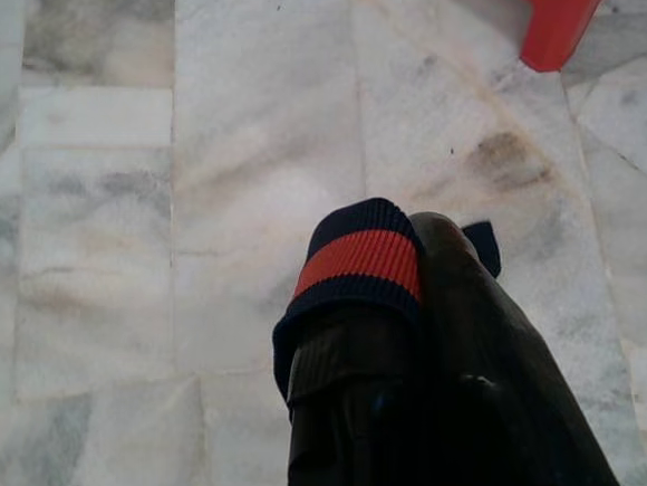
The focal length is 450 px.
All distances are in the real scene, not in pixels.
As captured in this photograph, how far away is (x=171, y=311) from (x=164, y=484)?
246mm

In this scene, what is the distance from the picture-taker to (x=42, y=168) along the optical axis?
818 millimetres

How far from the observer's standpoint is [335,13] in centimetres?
77.6

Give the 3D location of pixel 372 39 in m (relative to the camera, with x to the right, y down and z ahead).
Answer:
(0.081, -0.338, 0.752)

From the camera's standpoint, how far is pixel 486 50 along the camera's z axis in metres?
0.712

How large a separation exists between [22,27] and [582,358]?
114.2cm

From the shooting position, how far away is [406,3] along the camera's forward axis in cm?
75.6

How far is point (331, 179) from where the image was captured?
27.94 inches

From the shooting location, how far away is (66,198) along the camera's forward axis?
0.793 m

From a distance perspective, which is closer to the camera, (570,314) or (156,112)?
(570,314)

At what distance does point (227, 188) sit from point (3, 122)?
47.9 cm

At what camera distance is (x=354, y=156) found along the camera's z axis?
0.711m

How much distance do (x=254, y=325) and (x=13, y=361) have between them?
406mm

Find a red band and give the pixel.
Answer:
(358,267)

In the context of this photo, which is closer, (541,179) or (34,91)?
(541,179)

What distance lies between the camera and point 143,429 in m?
0.675

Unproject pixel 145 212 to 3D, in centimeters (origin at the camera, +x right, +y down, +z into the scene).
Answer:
(-29.3, -5.0, 75.6)
